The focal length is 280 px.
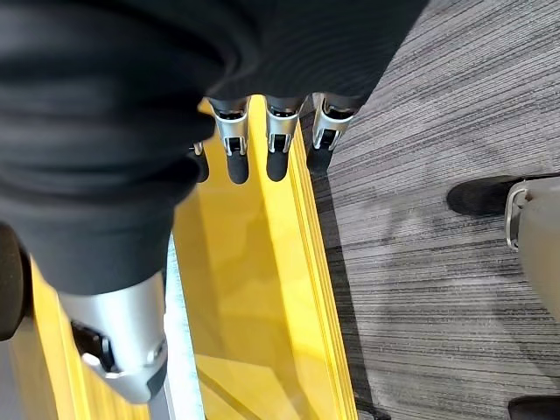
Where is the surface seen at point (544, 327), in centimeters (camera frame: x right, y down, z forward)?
(45.9, 17.2, 44.8)

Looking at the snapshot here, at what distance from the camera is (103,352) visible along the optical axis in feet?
0.235

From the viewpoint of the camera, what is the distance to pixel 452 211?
50.7 centimetres

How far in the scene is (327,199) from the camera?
0.635 metres

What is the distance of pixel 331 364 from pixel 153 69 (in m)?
0.492

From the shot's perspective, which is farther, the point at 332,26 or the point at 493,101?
the point at 493,101

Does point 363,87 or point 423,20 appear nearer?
point 363,87

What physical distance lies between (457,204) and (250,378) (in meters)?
0.517

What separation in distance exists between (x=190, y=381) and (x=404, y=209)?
64.8 centimetres

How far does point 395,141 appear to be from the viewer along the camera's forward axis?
0.552 meters

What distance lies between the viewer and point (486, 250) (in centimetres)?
48.5

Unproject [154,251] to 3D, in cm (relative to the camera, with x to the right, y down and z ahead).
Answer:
(-2.7, 0.7, 6.6)

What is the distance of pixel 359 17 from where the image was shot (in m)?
0.060

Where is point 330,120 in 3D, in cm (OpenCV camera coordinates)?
(3.0, -4.8, 12.9)

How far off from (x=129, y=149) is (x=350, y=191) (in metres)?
0.597

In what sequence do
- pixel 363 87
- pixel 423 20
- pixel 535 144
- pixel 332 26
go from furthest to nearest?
pixel 423 20 > pixel 535 144 > pixel 363 87 > pixel 332 26

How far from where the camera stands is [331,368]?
448mm

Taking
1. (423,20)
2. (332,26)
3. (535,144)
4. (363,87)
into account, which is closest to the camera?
(332,26)

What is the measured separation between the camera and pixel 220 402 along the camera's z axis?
0.634m

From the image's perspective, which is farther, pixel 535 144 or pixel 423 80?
pixel 423 80

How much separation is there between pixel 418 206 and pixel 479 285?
0.174 meters

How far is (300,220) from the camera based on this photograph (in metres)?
0.447

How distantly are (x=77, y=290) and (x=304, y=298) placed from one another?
421 mm
